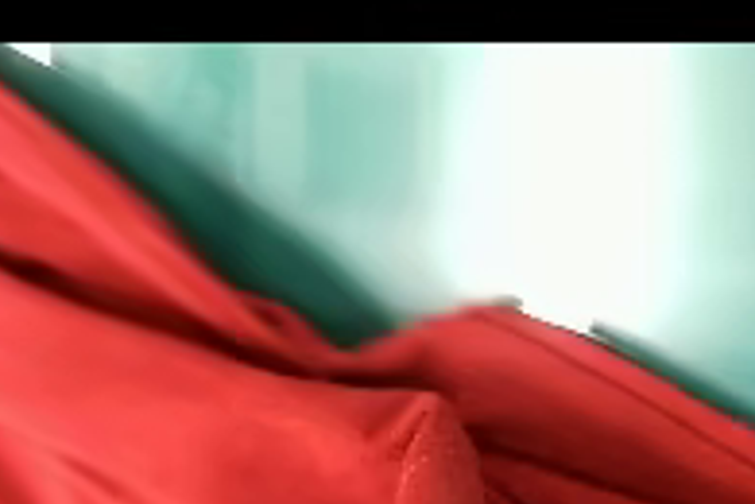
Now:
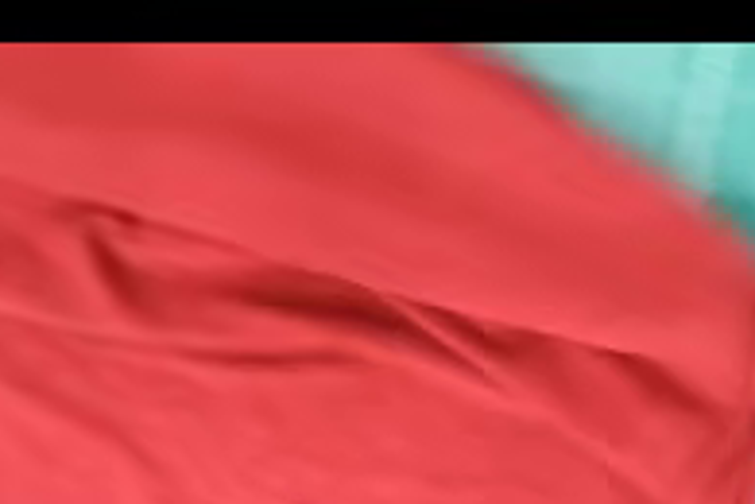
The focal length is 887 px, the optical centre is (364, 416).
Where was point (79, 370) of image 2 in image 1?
out of view
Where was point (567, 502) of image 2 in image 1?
out of view
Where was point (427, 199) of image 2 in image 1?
out of view
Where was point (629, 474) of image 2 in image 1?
out of view
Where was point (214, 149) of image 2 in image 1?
out of view
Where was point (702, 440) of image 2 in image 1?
out of view
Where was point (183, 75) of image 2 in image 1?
out of view
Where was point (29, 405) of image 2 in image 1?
out of view
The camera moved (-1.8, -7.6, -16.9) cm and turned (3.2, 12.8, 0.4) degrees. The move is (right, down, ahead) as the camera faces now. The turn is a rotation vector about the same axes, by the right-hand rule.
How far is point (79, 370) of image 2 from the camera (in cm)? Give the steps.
Match in image 1: out of view, so can't triangulate
Depth ≈ 36.8 cm
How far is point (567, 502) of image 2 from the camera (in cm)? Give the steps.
Match in image 1: out of view, so can't triangulate
Depth ≈ 31.5 cm
